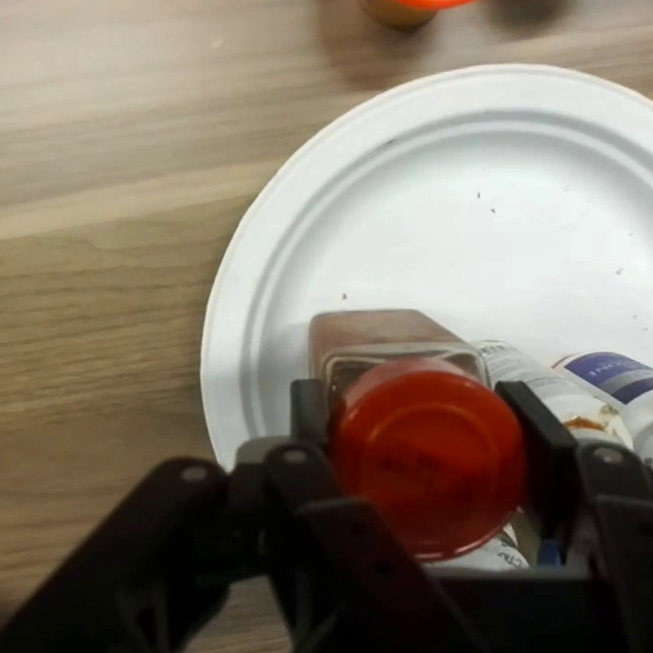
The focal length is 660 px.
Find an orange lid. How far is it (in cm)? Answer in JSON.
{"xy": [426, 447], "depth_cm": 14.3}
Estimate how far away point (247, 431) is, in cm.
25.4
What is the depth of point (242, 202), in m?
0.25
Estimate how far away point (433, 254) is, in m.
0.26
